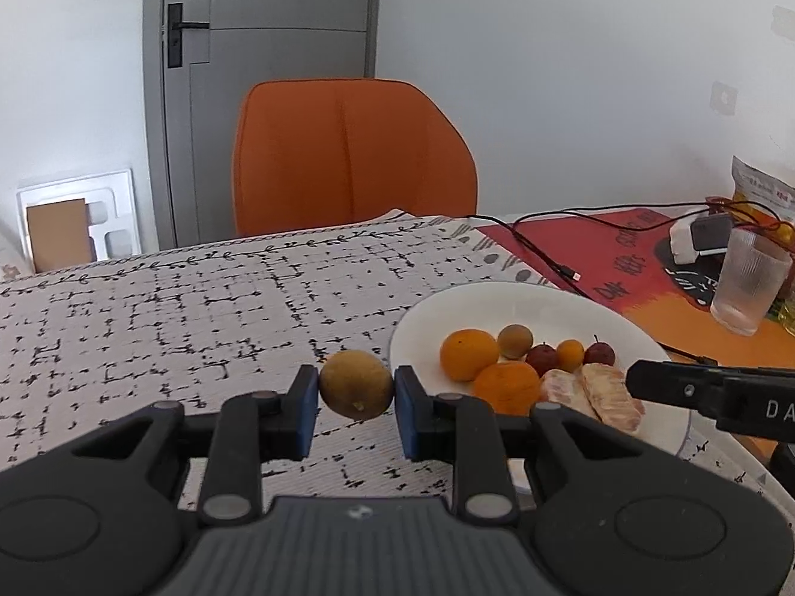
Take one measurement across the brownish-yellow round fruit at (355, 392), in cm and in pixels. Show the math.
Physical span: about 2.4 cm
Edge pixels: (355, 350), (355, 421)
Apparent span = 421 - 350 = 71 px
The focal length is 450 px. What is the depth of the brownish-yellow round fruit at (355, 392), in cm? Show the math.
Distance from the camera = focal length * physical span / apparent span = 450 * 2.4 / 71 = 15.2 cm
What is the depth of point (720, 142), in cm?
57.7
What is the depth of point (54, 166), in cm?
129.9
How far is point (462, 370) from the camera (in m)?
0.272
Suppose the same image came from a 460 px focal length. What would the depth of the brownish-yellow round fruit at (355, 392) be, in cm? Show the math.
Distance from the camera = focal length * physical span / apparent span = 460 * 2.4 / 71 = 15.5 cm
